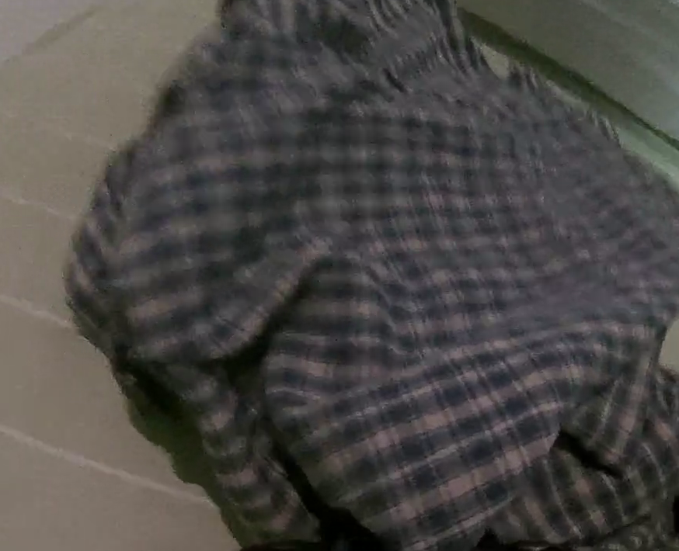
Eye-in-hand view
A straight line from the surface at 62,422 to the surface at 98,84 would be 0.18 meters long.
The camera depth at the surface at 64,79 is 0.28 meters.
The surface at 98,84 appears at a camera distance of 0.28 meters.
In the depth comparison of the surface at 218,335 and the surface at 169,13, the closer one is the surface at 218,335.
The surface at 67,36 sits 0.29 meters from the camera.
Checking the surface at 62,422 against the surface at 342,403, the one with less depth is the surface at 342,403.
The actual distance between the surface at 169,13 and the surface at 218,335 is close to 0.29 meters.
